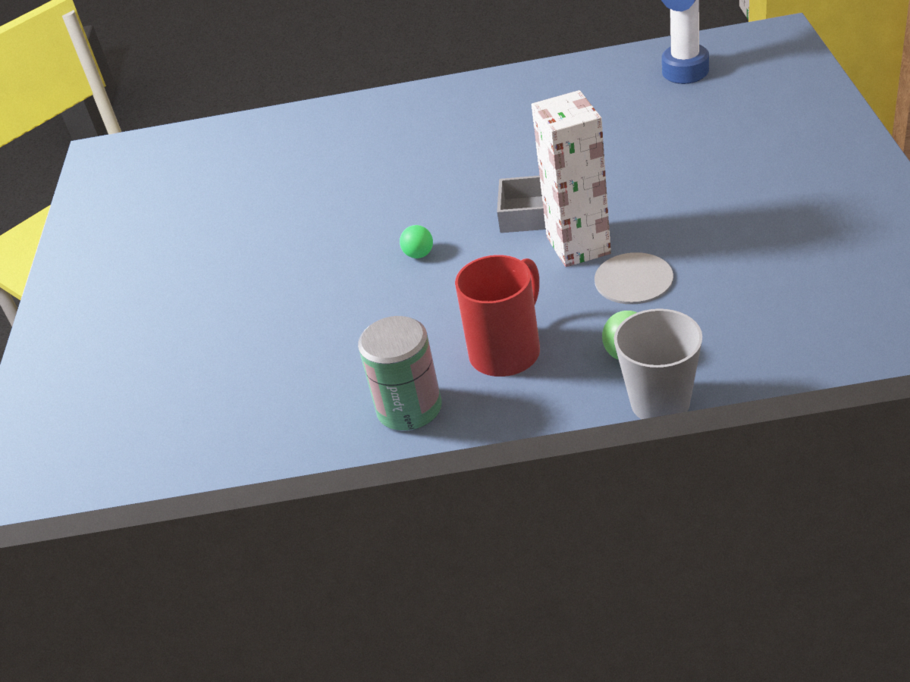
What's the camera's distance to the can at x=400, y=373 (metres)? Just the number.
1.19
does the cup at x=658, y=348 sit further than 2 m away from the lens
(yes/no)
No
From where the camera is, is pixel x=672, y=67 the more distant one compared to the mug at x=502, y=322? (yes/no)
Yes
